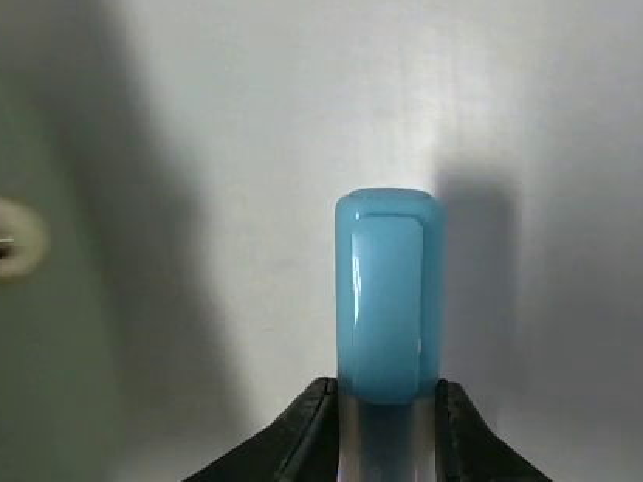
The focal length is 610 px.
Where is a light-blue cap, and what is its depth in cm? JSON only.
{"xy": [389, 228], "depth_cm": 12.5}
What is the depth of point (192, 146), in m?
0.183
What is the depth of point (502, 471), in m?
0.088
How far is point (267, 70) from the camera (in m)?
0.170
